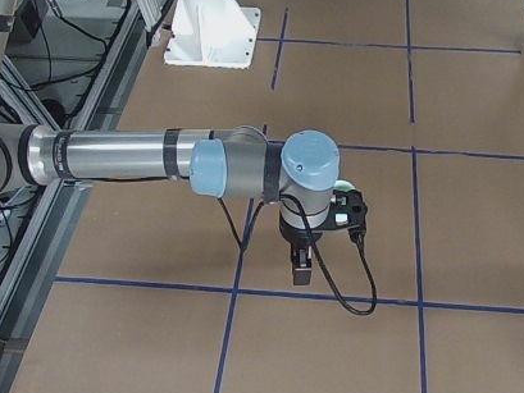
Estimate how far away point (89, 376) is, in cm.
92.8
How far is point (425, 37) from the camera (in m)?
1.501
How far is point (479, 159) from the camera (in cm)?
122.7
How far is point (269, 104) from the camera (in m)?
1.335
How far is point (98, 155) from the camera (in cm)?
71.6
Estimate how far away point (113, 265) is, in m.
1.058
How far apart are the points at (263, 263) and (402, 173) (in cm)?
41.3
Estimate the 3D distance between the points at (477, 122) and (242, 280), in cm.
75.0
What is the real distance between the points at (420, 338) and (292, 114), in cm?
66.2
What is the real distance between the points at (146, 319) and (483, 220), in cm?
78.4
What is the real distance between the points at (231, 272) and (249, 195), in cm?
47.9
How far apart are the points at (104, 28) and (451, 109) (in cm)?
211.5
